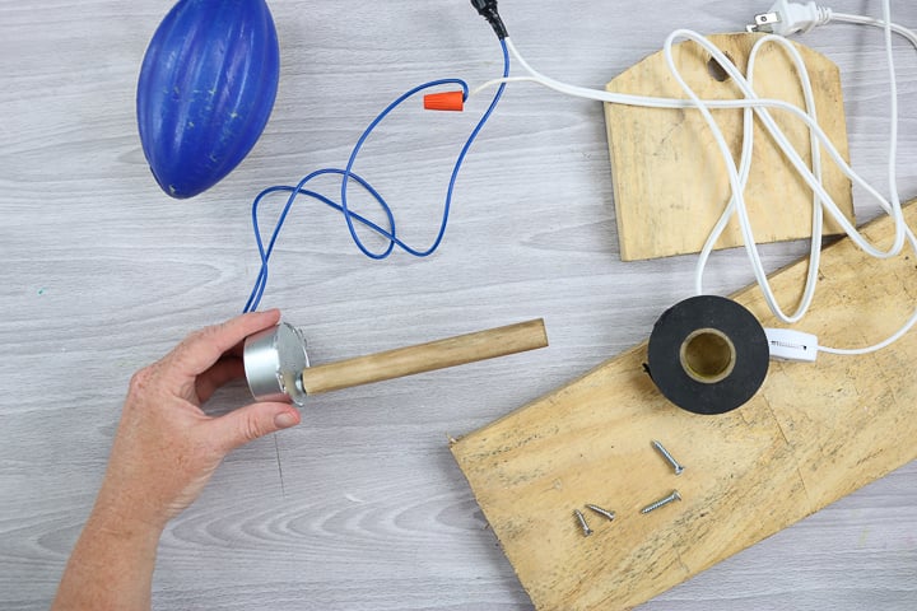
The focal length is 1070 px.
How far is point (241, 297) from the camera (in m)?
0.762
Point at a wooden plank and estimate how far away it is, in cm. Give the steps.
Position in the image: (692, 159)
Edges: (615, 192), (842, 103)
Span in pixels = sqrt((842 - 615)^2 + (192 - 103)^2) = 244 px
True span ≈ 17.2 cm
Depth = focal length * true span / span in pixels = 1070 * 17.2 / 244 = 75.4 cm
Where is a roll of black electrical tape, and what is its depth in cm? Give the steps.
Position in the image: (708, 354)
Edges: (650, 340), (767, 369)
Span in pixels = sqrt((767 - 650)^2 + (369 - 340)^2) = 121 px
True span ≈ 8.0 cm
Depth = focal length * true span / span in pixels = 1070 * 8.0 / 121 = 70.7 cm
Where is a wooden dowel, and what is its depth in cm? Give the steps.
Position in the image: (424, 357)
Edges: (302, 382), (547, 334)
Span in pixels = sqrt((547 - 302)^2 + (382 - 334)^2) = 250 px
True span ≈ 15.7 cm
Depth = focal length * true span / span in pixels = 1070 * 15.7 / 250 = 67.2 cm
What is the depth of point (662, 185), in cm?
75.7
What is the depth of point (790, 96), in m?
0.762
